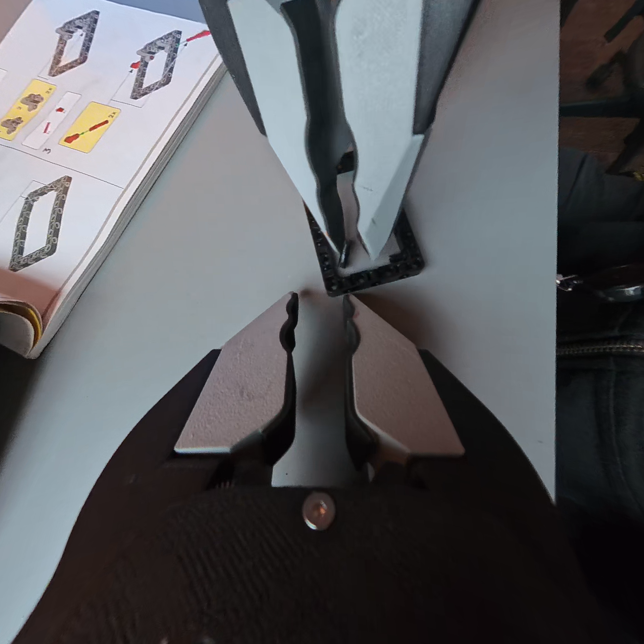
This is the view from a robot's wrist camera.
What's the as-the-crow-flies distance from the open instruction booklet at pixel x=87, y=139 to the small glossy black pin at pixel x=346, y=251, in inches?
Close to 8.2 inches.
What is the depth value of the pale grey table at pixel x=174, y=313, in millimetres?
Depth: 162 millimetres.
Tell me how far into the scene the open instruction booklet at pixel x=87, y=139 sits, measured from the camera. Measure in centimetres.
19.5 centimetres from the camera.
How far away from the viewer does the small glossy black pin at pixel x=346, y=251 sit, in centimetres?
15.3 centimetres, roughly.
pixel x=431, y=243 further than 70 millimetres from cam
yep
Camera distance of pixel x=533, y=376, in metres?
Somewhere near 0.137 metres.
